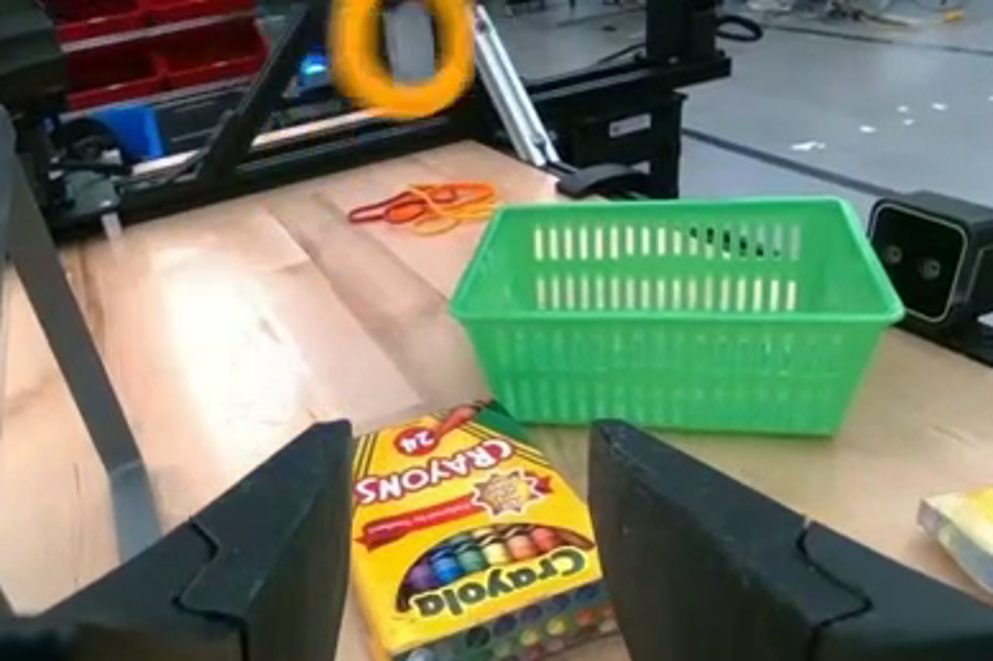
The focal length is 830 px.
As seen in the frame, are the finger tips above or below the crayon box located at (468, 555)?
above
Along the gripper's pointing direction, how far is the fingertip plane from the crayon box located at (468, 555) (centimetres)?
approx. 11 cm
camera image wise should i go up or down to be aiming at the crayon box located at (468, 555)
down
